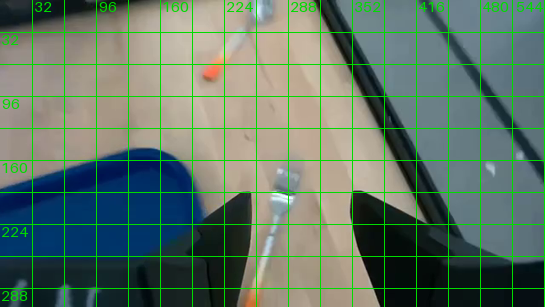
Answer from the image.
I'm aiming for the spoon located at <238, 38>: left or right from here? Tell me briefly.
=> That's left.
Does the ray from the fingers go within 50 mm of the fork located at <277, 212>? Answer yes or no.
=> no
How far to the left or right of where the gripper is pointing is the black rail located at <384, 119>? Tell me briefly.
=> Estimate: 125 mm to the right.
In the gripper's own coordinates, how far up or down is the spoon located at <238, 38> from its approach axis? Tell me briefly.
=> Offset is 73 mm up.
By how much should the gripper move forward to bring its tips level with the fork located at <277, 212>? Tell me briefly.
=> Looks like 170 mm.
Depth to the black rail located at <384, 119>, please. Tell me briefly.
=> That's 339 mm.
